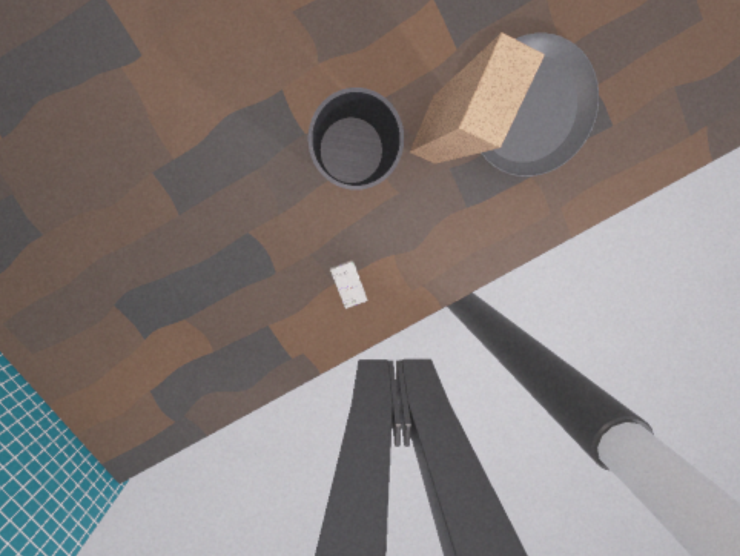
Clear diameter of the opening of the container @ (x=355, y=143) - 79 mm
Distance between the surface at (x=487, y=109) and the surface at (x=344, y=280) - 250 mm
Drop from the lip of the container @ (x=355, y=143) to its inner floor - 98 mm
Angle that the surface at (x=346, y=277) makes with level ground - 0 degrees
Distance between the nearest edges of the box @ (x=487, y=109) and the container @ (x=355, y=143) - 25 mm
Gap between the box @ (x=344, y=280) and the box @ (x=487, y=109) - 142 mm
